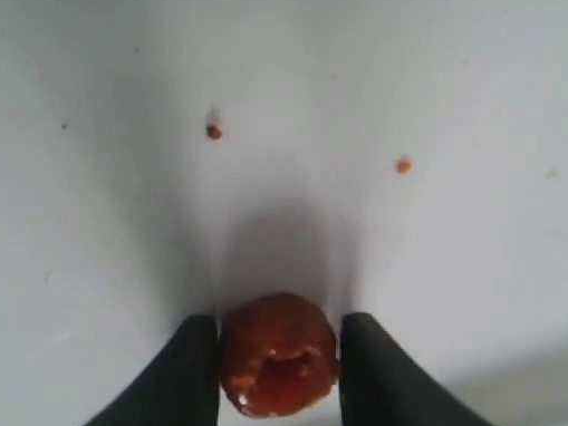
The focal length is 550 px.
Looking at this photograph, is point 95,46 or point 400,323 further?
point 400,323

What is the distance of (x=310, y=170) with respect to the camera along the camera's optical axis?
0.394ft

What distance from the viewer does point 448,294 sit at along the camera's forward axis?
5.24 inches

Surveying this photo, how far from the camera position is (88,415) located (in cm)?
12.4

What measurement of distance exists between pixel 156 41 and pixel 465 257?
0.278 ft

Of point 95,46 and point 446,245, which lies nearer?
point 95,46

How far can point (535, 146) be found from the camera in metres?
0.13

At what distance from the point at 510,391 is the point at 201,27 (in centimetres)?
11.6

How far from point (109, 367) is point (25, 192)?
4.2 centimetres

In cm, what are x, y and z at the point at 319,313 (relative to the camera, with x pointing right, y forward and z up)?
(0.8, 11.7, -2.1)

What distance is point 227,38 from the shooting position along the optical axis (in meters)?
0.11

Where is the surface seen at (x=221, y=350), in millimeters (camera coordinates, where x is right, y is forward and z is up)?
(-13, 114, -28)

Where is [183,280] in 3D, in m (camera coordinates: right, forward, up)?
(-0.022, 0.121, -0.015)

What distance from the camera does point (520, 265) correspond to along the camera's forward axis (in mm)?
135

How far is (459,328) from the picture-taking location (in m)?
0.14

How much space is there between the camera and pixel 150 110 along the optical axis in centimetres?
11.2

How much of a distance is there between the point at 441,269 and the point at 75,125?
87mm

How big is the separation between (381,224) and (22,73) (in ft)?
0.27

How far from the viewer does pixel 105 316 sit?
0.393 ft

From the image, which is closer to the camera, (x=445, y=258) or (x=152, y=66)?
(x=152, y=66)

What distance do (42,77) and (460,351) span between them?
0.372ft
